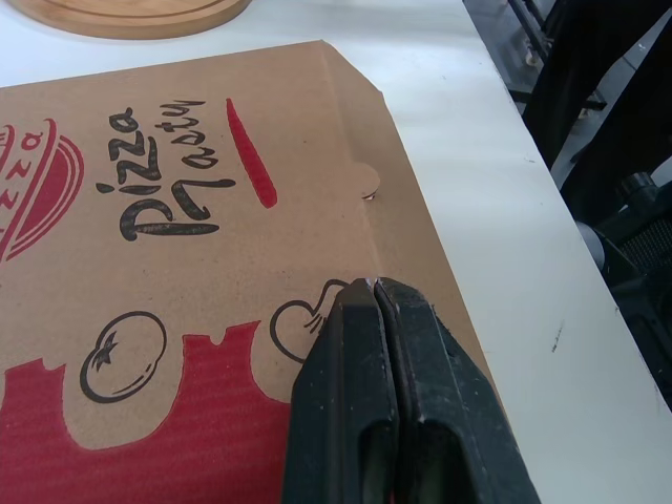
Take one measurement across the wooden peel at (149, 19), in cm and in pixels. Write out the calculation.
Real span ≈ 13.2 cm
Edges: (36, 19), (230, 19)
Apparent span = 230 − 36 = 194 px
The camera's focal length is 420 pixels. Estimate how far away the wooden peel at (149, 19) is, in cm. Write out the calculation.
Depth = focal length × real span / apparent span = 420 × 13.2 / 194 = 28.6 cm
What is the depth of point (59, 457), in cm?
9.0
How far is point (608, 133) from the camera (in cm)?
90.1
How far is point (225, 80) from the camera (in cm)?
16.4
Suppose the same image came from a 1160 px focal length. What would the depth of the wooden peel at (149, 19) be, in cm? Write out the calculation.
Depth = focal length × real span / apparent span = 1160 × 13.2 / 194 = 78.9 cm
